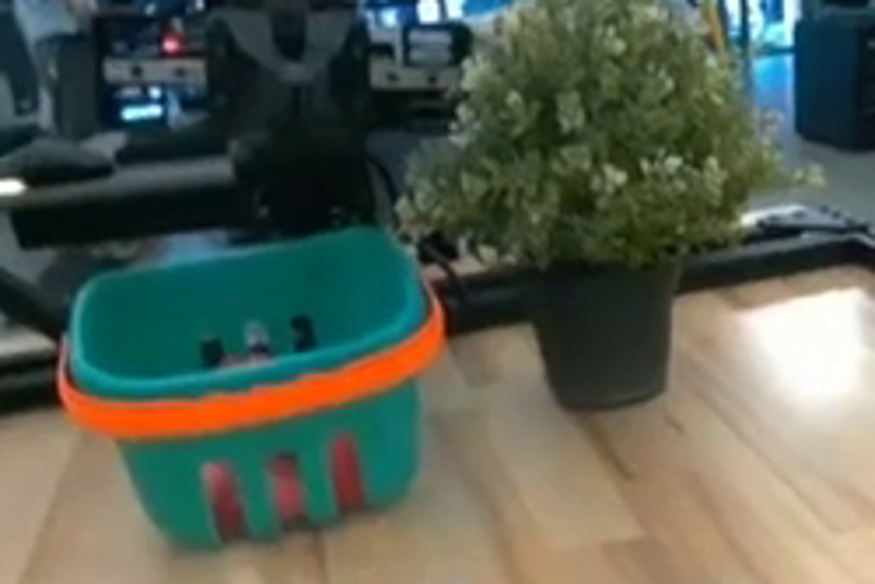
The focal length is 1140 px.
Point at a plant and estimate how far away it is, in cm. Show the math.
Position in the image: (600, 162)
Endpoints: (495, 249), (701, 44)
Apparent size = √((701 − 495)² + (249 − 44)²) = 291 px
Actual size ≈ 13.8 cm
Distance = focal length × actual size / apparent size = 1140 × 13.8 / 291 = 54.1 cm
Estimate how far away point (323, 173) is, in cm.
69.2
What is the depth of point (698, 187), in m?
0.53
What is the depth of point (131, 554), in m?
0.53
